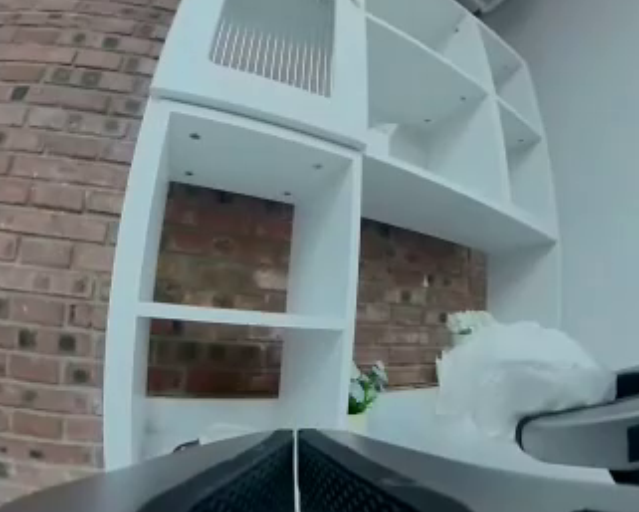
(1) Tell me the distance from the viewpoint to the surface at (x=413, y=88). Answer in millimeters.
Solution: The surface at (x=413, y=88) sits about 688 mm away.
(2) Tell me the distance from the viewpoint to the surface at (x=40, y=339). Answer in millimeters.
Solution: The surface at (x=40, y=339) sits about 423 mm away.
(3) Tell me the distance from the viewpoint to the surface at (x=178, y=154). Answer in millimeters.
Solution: The surface at (x=178, y=154) sits about 416 mm away.
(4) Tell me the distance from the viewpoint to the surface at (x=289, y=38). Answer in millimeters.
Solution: The surface at (x=289, y=38) sits about 409 mm away.
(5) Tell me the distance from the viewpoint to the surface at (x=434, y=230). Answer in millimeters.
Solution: The surface at (x=434, y=230) sits about 773 mm away.
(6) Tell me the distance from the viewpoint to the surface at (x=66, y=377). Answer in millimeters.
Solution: The surface at (x=66, y=377) sits about 436 mm away.
